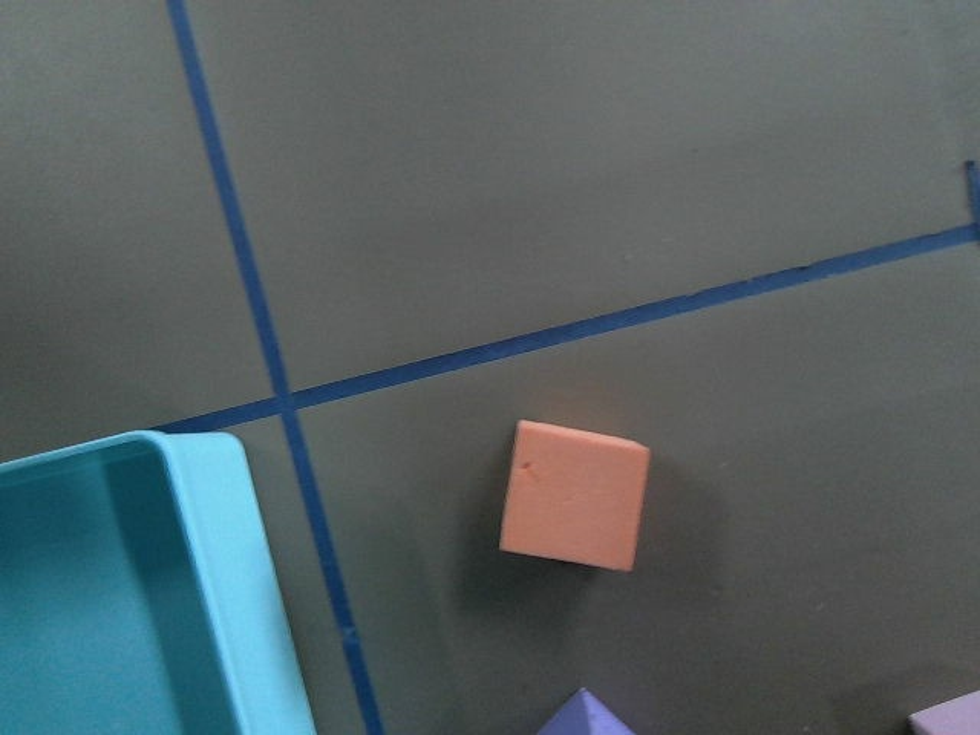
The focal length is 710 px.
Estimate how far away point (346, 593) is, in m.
0.390
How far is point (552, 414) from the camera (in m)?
0.388
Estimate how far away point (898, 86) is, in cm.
38.4
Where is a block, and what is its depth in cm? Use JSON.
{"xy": [576, 486], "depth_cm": 33.2}
